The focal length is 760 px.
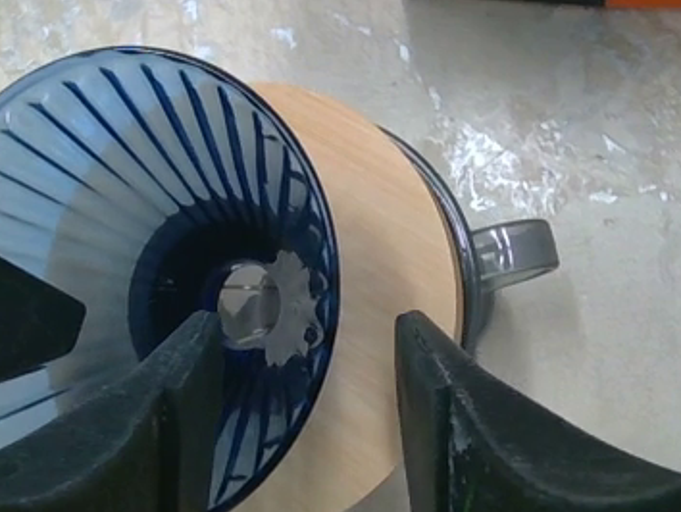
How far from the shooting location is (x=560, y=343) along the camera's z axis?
10.38 inches

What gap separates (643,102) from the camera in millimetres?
264

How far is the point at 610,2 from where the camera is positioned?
26.6cm

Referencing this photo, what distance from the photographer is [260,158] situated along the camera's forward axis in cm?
16.1

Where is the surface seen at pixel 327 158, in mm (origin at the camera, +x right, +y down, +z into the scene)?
(-3, -25, 193)

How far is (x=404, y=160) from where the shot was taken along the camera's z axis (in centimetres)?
18.7

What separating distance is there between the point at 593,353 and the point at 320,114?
13.2 cm

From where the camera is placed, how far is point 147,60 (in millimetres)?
149

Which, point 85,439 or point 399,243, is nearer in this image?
point 85,439

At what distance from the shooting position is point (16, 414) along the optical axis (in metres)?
0.165

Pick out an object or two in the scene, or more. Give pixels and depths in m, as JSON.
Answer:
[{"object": "dripper", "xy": [112, 216], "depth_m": 0.185}]

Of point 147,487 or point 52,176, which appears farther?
point 52,176

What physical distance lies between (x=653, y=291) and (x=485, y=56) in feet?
0.340

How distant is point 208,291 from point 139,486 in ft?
0.422

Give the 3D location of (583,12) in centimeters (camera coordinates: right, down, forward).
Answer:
(8.8, -8.8, 27.4)

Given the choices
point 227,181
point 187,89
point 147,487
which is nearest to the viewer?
point 147,487

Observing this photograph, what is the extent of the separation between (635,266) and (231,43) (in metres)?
0.183

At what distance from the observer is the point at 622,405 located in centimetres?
25.6
